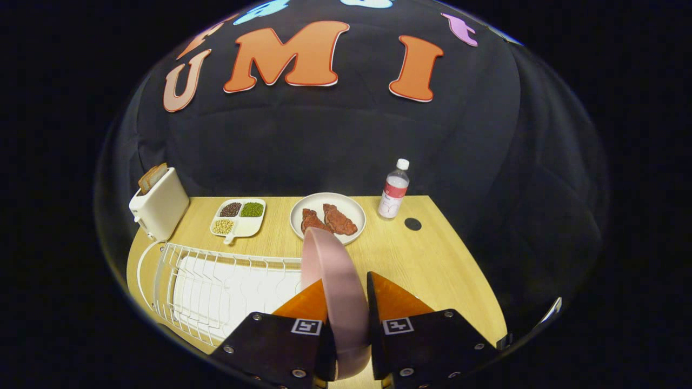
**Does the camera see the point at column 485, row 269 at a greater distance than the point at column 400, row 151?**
yes

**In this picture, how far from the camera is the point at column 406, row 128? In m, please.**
0.496

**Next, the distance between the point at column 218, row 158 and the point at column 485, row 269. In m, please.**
1.311

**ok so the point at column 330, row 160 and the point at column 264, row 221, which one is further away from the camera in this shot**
point at column 330, row 160

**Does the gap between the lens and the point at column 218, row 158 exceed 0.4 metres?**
yes

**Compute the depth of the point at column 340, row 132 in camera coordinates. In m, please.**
0.485

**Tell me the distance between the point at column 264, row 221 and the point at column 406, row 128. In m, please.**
0.527

